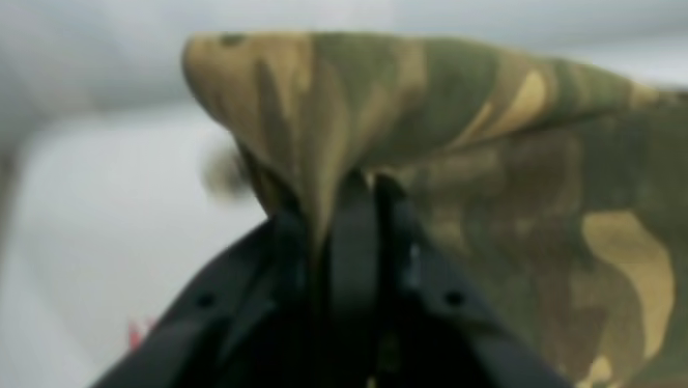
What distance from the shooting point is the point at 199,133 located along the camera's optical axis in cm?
59.8

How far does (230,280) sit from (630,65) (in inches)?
22.46

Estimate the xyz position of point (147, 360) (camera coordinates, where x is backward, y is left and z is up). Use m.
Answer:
(-0.072, 0.026, -0.022)

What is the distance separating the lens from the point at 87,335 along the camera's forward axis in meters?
0.479

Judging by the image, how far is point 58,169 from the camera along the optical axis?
1.957ft

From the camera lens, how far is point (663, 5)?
548 millimetres

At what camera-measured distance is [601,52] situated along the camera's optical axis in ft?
1.897

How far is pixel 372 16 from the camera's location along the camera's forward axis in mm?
546

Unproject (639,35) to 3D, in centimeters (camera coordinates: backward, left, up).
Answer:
(-58.0, -29.6, 15.6)

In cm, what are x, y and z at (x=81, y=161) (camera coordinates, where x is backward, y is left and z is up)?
(-59.7, 27.7, 3.3)

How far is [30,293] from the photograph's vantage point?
511mm

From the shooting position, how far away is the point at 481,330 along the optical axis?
7.9 centimetres

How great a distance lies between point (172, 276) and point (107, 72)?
0.232m

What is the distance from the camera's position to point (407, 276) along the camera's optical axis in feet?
0.299

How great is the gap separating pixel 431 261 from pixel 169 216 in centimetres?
47.9

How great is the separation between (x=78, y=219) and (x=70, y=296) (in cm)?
8.5

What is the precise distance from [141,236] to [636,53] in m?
0.514

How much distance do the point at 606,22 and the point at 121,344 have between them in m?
0.539
